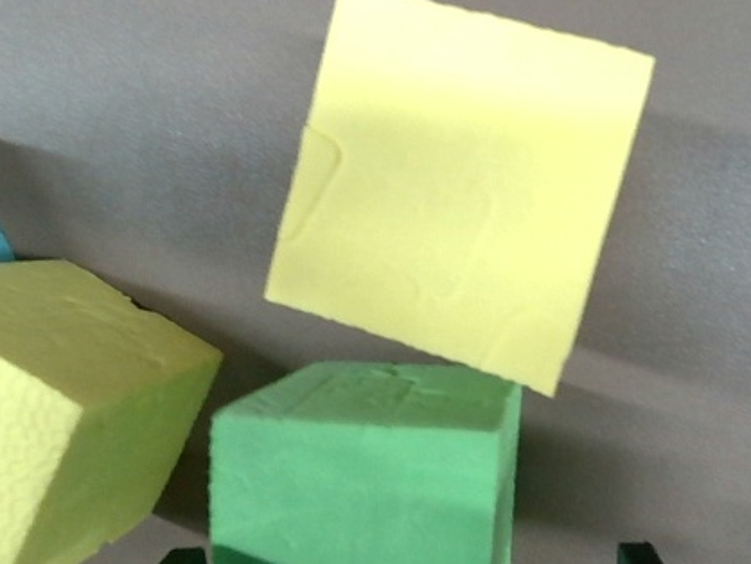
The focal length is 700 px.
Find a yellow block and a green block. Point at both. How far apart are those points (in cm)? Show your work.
Yellow block: pixel (466, 144), depth ≈ 12.7 cm
Green block: pixel (367, 476), depth ≈ 13.7 cm
Offset across the image ≈ 6.6 cm
Depth offset = 13.7 − 12.7 = 1.0 cm
Distance = √(offset across the image² + depth offset²) = √(6.6² + 1.0²) = 6.7 cm
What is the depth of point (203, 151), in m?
0.198
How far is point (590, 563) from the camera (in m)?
0.194
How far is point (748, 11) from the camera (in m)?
0.172
